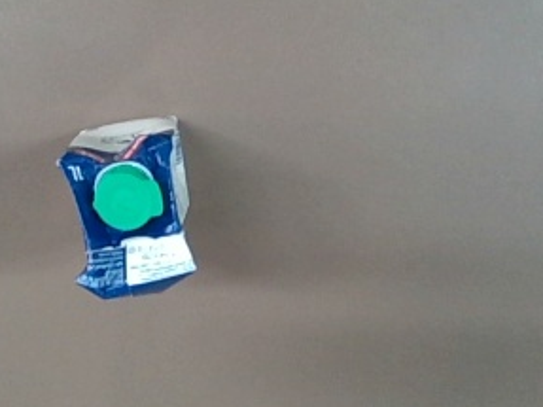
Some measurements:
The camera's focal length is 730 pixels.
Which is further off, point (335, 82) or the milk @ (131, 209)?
Point (335, 82)
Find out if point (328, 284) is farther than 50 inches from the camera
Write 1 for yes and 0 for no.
0
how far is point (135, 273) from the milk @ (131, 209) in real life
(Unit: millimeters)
33 millimeters
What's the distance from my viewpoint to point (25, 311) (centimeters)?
55.9 centimeters
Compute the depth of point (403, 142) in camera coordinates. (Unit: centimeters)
57.2 centimeters
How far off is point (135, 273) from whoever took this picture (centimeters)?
36.5 centimeters
